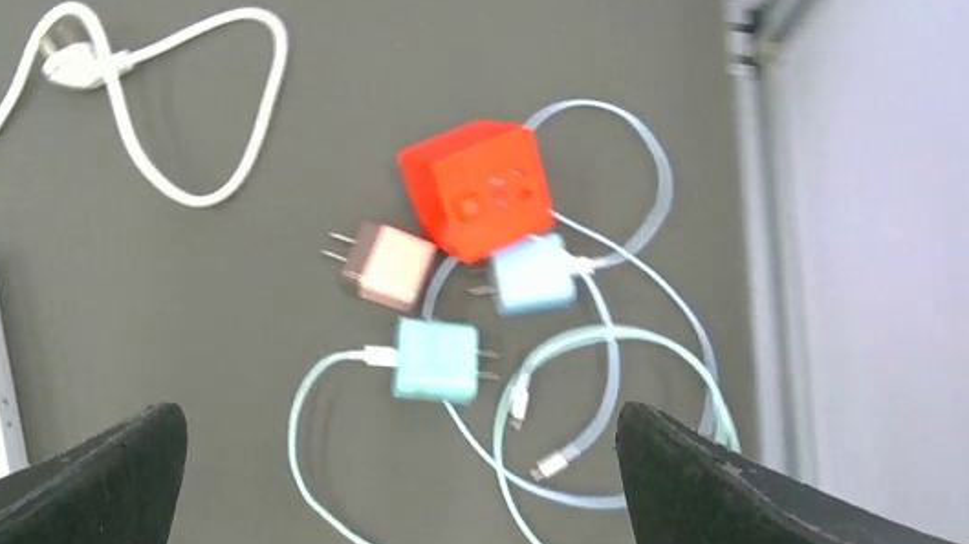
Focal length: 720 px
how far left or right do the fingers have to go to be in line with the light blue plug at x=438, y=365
It's 0.6 inches right.

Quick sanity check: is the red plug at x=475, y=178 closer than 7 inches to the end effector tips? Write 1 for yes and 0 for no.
0

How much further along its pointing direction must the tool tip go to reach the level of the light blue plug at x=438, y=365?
Around 6.0 inches to go.

